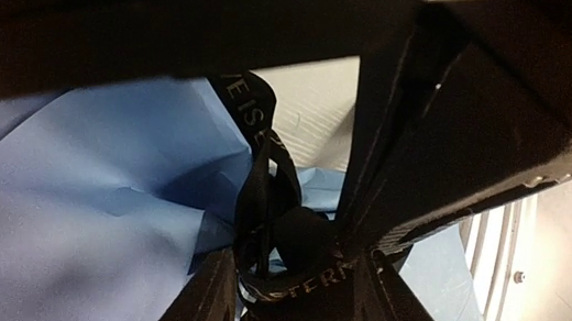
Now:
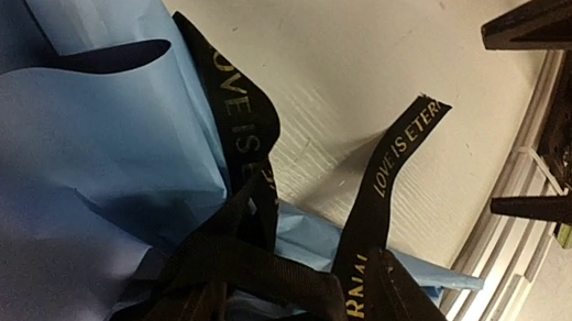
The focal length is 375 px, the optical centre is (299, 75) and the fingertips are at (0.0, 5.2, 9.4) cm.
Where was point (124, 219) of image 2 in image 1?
[176, 195]
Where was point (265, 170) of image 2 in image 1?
[273, 137]
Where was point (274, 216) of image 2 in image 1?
[293, 169]
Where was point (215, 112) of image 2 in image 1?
[222, 99]
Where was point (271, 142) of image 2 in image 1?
[271, 110]
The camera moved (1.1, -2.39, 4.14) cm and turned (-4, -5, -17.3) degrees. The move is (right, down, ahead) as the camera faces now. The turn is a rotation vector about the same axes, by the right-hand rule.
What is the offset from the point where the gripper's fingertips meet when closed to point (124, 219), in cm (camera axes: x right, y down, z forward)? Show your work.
Match in image 1: (176, 195)
Lens distortion: too large to triangulate
Estimated depth ~ 11.4 cm
Right of the camera ~ -6.1 cm
Down from the camera ~ 5.0 cm
Offset = (right, down, depth) - fingertips = (-6.1, 5.0, 11.4) - (0.0, 5.2, 9.4) = (-6.1, -0.2, 2.0) cm
Would the fingertips close on that exact spot? no
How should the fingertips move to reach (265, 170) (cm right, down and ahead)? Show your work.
Match in image 1: (273, 137)
Lens distortion: small
With the camera's turn undone = (273, 137) rotated by (4, 5, 17.3) degrees = (292, 105)
Shift in y = 105 - 170 = -65 px
Pixels from centre = 105 - 75 = 30 px
Depth = (focal length * move down - pixels from centre * move ahead) / shift = (375 * (-2.39) - 30 * 4.14) / (-65) = (-896.25 - 124.2) / (-65) = -1020.45 / (-65) = 15.7 cm
Right of the camera = (x - centre x) * depth / focal length = (265 - 299) * 15.7 / 375 = -1.4 cm
Down from the camera = (y - centre y) * depth / focal length = (170 - 75) * 15.7 / 375 = 4.0 cm
Offset = (right, down, depth) - fingertips = (-1.4, 4.0, 15.7) - (0.0, 5.2, 9.4) = (-1.4, -1.2, 6.3) cm
Would the fingertips close on that exact spot? no
